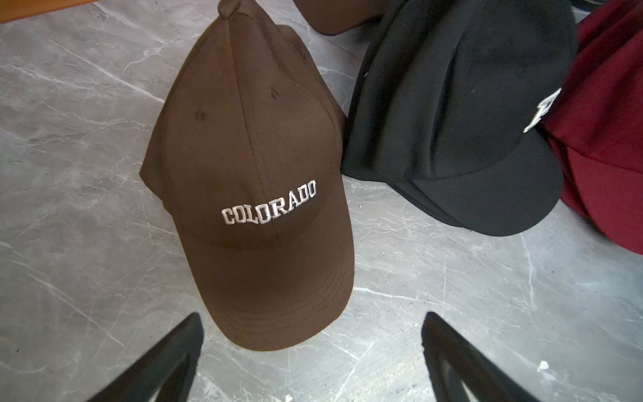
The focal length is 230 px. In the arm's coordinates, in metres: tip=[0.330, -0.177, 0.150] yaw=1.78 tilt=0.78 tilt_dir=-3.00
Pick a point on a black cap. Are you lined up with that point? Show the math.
Black cap: at (452, 138)
Spot straight below the gripper: (307, 298)
Gap right in the image ≈ 0.123 m
Gap up in the image ≈ 0.121 m
Image right, in the arm's axes = (cos(yaw), sin(yaw)) = (cos(1.78), sin(1.78)) = (-0.208, 0.978)
Image up, in the arm's axes = (-sin(yaw), cos(yaw)) = (-0.978, -0.208)
Move = gap right × image right + gap up × image up = 0.123 × (-0.208, 0.978) + 0.121 × (-0.978, -0.208) = (-0.144, 0.095) m
New position = tip + move = (0.330, -0.177) + (-0.144, 0.095) = (0.186, -0.082) m
Distance to move = √((-0.144)² + 0.095²) = 0.173 m
Lined up (within 0.02 m)? 0.173 ≥ 0.02, so no
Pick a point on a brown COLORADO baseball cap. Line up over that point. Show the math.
Brown COLORADO baseball cap: at (239, 169)
Spot straight below the gripper: (307, 298)
Gap right in the image ≈ -0.046 m
Gap up in the image ≈ 0.078 m
Image right, in the arm's axes = (cos(yaw), sin(yaw)) = (cos(1.78), sin(1.78)) = (-0.208, 0.978)
Image up, in the arm's axes = (-sin(yaw), cos(yaw)) = (-0.978, -0.208)
Move = gap right × image right + gap up × image up = -0.046 × (-0.208, 0.978) + 0.078 × (-0.978, -0.208) = (-0.067, -0.061) m
New position = tip + move = (0.330, -0.177) + (-0.067, -0.061) = (0.263, -0.238) m
Distance to move = √((-0.067)² + (-0.061)²) = 0.091 m
Lined up already (within 0.02 m)? 0.091 ≥ 0.02, so no
